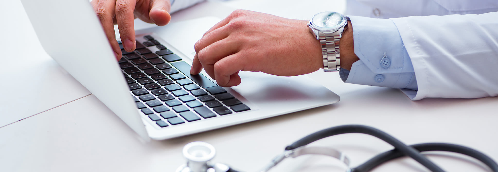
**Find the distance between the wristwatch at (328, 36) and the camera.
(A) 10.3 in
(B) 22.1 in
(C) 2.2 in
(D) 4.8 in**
(B) 22.1 in

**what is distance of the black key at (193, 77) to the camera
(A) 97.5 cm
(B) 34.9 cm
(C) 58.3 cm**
(C) 58.3 cm

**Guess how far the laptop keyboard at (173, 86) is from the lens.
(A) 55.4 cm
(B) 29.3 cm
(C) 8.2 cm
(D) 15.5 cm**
(A) 55.4 cm

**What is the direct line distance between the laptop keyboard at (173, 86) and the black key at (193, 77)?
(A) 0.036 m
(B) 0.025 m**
(A) 0.036 m

